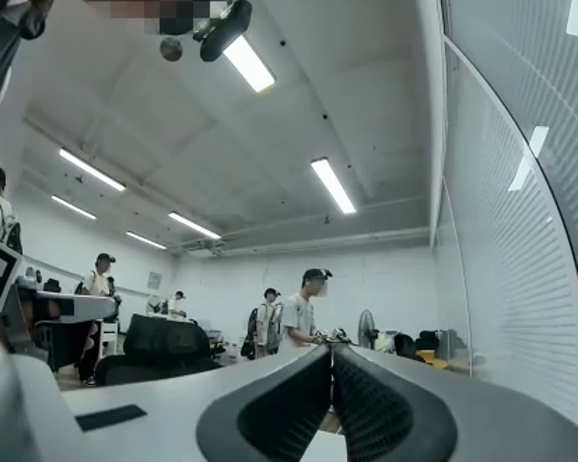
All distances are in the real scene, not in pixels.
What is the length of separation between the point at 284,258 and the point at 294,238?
539mm

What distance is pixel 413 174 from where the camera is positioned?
3094mm

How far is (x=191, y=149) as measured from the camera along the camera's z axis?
11.457 ft

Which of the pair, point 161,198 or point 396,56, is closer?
point 396,56

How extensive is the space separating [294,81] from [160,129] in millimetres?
2308

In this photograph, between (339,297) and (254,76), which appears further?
(339,297)

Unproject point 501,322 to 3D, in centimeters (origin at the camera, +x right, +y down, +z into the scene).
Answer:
(81.1, 35.7, 51.5)

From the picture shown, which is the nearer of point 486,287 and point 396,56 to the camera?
point 486,287

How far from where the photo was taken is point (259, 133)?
10.022 ft

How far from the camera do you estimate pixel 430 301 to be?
10.276 feet

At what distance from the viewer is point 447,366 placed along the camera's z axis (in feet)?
5.370

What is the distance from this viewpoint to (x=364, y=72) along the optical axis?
1.874 meters

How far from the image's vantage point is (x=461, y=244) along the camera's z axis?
3.807 feet

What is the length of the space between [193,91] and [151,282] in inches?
232.40

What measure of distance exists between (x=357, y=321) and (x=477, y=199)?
11.705 feet

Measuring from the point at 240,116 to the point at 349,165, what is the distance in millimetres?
1859

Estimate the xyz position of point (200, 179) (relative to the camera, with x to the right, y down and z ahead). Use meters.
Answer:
(-1.819, -1.042, 4.276)

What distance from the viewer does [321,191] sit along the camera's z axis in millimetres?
4141

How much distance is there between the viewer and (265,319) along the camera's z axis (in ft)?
10.710

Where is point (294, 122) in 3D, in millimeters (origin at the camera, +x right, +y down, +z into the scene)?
(38, -1500, 2781)

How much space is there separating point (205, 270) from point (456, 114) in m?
6.804

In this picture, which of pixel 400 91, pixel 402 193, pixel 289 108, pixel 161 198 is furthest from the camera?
pixel 161 198

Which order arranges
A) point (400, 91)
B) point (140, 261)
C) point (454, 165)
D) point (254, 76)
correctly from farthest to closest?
1. point (140, 261)
2. point (400, 91)
3. point (254, 76)
4. point (454, 165)
